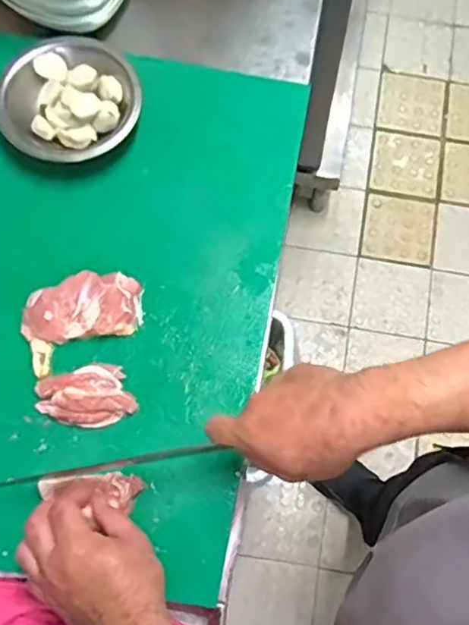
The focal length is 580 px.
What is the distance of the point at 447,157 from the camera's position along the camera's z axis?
168.3 cm

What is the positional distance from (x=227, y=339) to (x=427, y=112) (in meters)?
1.405

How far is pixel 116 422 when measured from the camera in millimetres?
574

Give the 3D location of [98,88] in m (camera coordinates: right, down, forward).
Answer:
(-0.146, -0.239, 0.681)

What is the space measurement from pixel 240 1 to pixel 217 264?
1.236ft

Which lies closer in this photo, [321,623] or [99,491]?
[99,491]

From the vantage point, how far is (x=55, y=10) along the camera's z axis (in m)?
0.711

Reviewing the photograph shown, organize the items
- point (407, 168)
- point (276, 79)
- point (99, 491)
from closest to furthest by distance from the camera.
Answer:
point (99, 491)
point (276, 79)
point (407, 168)

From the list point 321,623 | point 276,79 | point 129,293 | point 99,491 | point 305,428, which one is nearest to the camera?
point 305,428

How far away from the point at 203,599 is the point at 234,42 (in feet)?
2.169

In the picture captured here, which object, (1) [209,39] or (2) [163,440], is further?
(1) [209,39]

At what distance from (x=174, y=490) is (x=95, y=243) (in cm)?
27.6

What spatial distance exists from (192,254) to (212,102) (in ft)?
0.582

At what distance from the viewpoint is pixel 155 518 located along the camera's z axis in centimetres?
54.3

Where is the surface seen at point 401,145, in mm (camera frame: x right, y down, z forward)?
(485, -466, 1708)

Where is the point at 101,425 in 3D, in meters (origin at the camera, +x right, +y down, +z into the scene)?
(-0.130, 0.116, 0.572)

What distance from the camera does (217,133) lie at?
0.677 meters

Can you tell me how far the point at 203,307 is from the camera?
62.5 centimetres

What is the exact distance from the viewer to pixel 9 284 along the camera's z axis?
628mm

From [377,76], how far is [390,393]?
5.173 feet

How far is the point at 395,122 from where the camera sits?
174.4cm

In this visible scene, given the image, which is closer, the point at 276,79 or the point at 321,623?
the point at 276,79

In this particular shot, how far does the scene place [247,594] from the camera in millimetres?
1274
